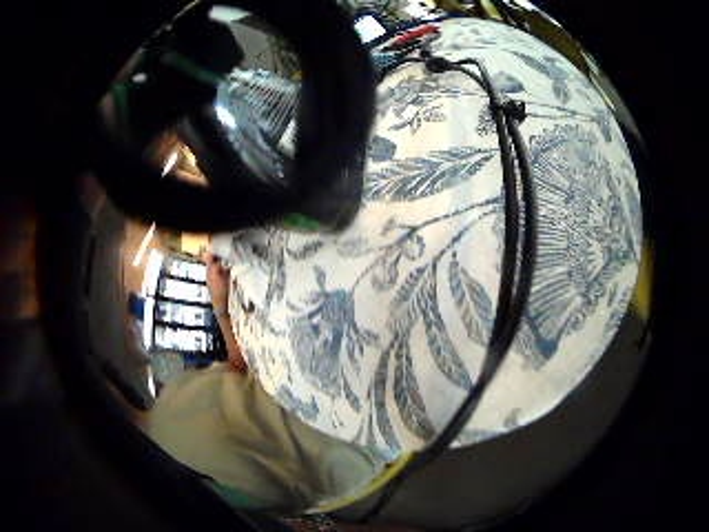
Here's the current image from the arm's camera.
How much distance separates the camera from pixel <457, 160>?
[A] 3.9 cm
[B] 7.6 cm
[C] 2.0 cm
B
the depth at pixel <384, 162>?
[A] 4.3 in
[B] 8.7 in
A
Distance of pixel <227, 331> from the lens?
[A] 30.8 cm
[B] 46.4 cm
A
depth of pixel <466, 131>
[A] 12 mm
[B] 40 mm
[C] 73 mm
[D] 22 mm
C
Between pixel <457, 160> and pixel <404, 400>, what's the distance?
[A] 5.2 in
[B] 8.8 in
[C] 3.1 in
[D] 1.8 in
A
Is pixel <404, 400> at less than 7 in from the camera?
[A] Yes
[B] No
A
